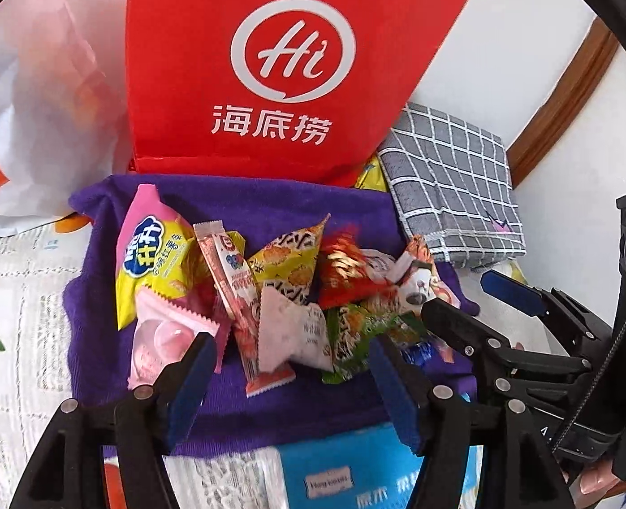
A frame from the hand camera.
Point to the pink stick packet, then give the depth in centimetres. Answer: [235, 296], 15.8 cm
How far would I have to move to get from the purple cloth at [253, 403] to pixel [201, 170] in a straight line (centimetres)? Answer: 18.9 cm
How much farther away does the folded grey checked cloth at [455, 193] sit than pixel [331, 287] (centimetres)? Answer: 10.1 cm
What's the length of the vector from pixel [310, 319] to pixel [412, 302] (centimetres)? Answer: 7.7 cm
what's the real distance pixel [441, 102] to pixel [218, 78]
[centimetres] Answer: 35.2 cm
